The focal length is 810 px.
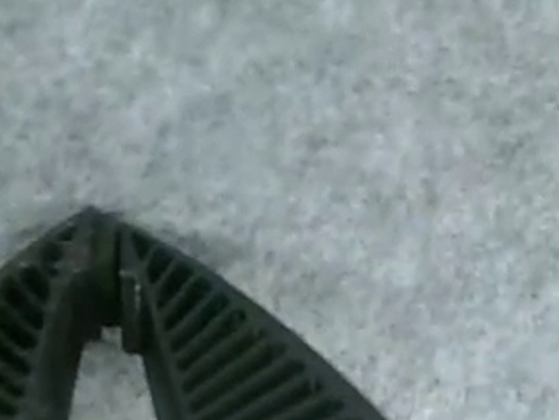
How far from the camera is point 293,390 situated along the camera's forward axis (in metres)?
0.098

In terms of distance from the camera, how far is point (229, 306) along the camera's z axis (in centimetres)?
11.1

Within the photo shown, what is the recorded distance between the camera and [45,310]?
110 millimetres

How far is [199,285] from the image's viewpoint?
11.8cm

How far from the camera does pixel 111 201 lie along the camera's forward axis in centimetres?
14.1

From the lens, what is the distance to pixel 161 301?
118mm

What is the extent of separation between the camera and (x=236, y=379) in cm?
10.1

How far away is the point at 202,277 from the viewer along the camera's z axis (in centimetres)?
11.8

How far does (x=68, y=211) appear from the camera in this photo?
14.0 cm

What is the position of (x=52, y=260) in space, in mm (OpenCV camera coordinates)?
(-34, 8, 121)
